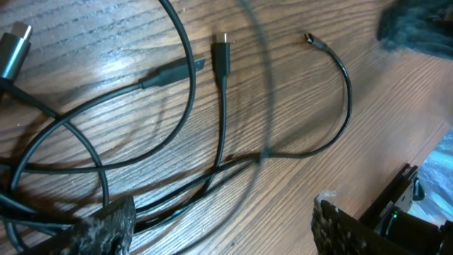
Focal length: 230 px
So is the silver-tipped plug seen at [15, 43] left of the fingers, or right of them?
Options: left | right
left
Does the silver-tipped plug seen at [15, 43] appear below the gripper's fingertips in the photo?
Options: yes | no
no
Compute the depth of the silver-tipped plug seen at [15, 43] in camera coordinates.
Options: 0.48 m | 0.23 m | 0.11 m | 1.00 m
0.11 m
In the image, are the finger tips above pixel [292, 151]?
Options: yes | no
no
